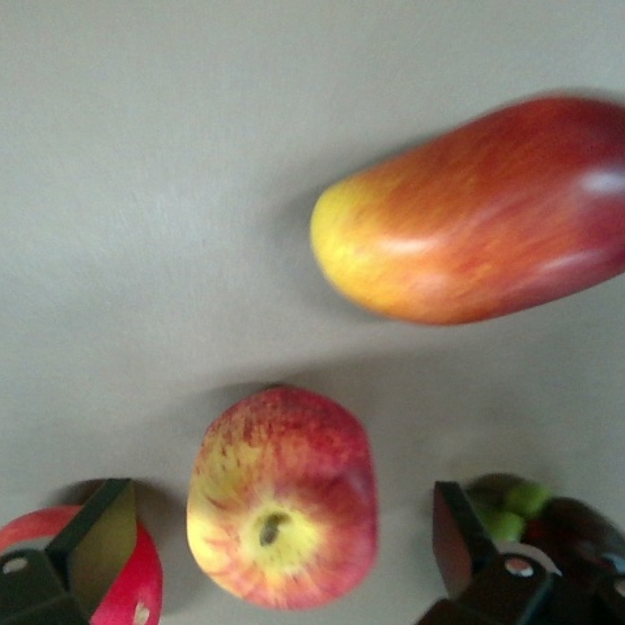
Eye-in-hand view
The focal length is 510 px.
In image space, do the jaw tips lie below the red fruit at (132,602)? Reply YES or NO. NO
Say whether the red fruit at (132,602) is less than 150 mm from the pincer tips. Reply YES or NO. YES
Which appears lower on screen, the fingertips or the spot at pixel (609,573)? the spot at pixel (609,573)
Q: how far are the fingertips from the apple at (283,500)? 6 mm
